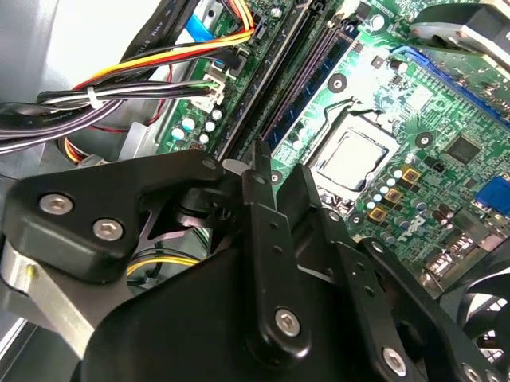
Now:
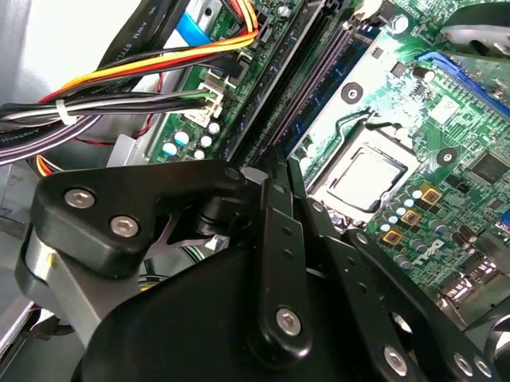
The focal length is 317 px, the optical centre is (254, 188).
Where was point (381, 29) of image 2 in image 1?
[360, 27]
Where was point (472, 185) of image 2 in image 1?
[447, 165]
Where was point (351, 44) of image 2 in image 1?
[336, 42]
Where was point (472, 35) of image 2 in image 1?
[432, 31]
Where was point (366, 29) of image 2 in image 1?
[346, 26]
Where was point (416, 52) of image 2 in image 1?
[391, 46]
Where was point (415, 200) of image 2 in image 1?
[397, 180]
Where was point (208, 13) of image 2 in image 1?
[211, 15]
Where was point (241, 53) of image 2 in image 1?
[239, 49]
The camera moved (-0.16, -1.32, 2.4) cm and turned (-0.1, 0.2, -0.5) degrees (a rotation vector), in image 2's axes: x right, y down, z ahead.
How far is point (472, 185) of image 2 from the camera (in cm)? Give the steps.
In image 1: (447, 165)
Lens distortion: small
Without the rotation = (447, 165) rotated by (0.1, -0.2, 0.5) degrees = (446, 166)
Shift in x = 446 - 472 = -26 px
Pixels from centre = 446 - 254 = 192 px
Depth = (focal length · move right - pixels from centre · move ahead) / shift = (317 · (-0.16) - 192 · 2.4) / (-26) = (-50.72 - 460.8) / (-26) = -511.52 / (-26) = 19.7 cm
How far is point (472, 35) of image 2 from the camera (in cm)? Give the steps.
In image 1: (432, 31)
Lens distortion: small
Without the rotation = (432, 31) rotated by (0.1, -0.2, 0.5) degrees = (432, 32)
Shift in x = 432 - 472 = -40 px
Pixels from centre = 432 - 254 = 178 px
Depth = (focal length · move right - pixels from centre · move ahead) / shift = (317 · (-0.16) - 178 · 2.4) / (-40) = (-50.72 - 427.2) / (-40) = -477.92 / (-40) = 11.9 cm
